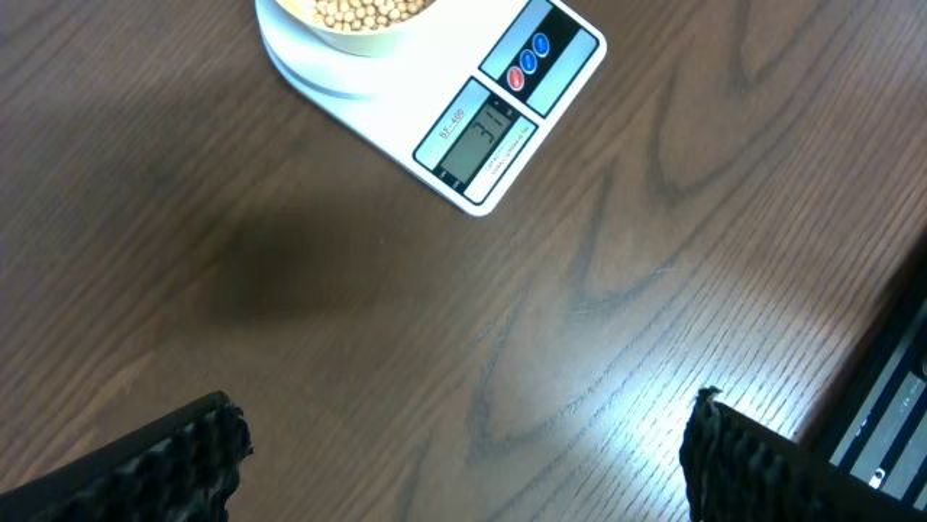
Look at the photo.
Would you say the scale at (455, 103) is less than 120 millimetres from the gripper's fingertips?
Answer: No.
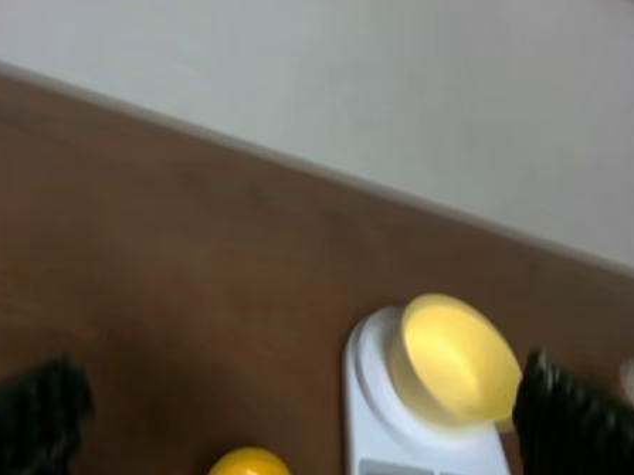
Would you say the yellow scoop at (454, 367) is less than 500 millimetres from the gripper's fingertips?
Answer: Yes.
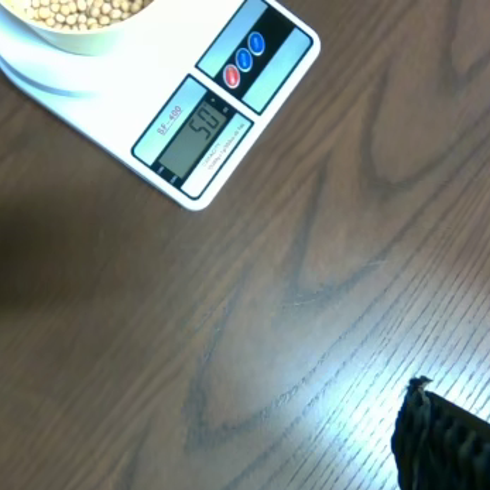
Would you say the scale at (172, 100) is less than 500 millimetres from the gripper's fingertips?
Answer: Yes.
